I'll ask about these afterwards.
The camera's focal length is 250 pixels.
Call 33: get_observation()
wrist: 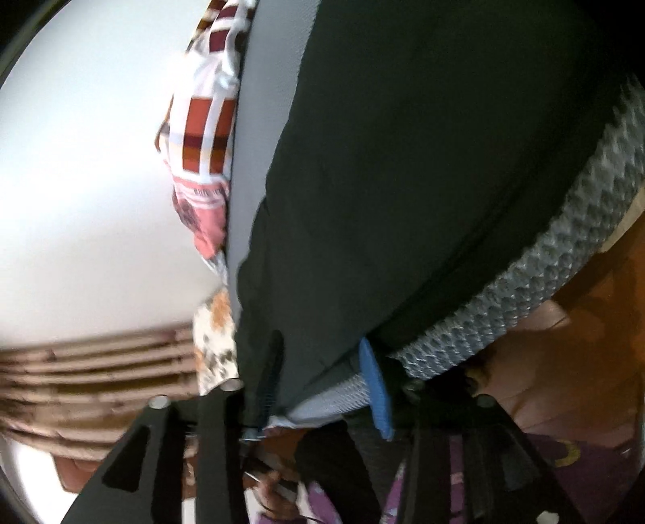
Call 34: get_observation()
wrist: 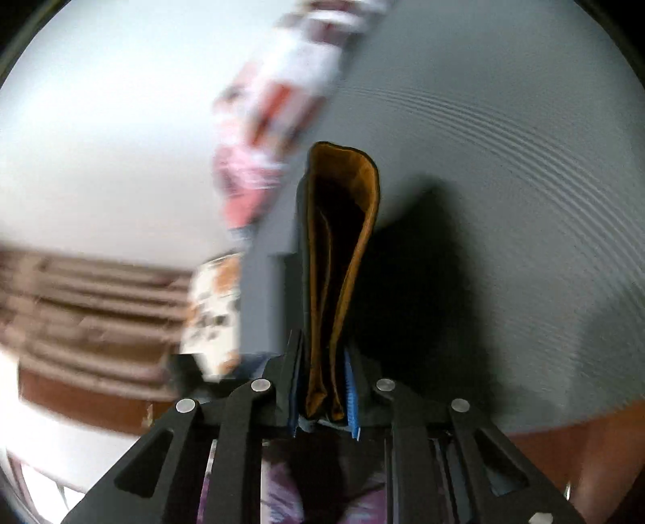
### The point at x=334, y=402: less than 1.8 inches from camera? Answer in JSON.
{"answer": false}

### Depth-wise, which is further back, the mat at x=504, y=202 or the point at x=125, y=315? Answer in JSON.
{"answer": "point at x=125, y=315"}

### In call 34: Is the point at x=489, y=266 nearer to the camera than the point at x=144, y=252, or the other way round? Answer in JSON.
{"answer": "point at x=489, y=266"}

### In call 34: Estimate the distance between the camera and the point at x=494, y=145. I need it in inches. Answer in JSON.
{"answer_in": 4.8}

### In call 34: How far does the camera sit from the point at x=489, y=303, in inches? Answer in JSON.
{"answer_in": 4.9}

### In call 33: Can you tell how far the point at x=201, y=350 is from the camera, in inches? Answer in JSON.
{"answer_in": 39.2}

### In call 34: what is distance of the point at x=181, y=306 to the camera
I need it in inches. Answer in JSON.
{"answer_in": 47.9}

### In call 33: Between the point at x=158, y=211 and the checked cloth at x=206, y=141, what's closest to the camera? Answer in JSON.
{"answer": "checked cloth at x=206, y=141"}

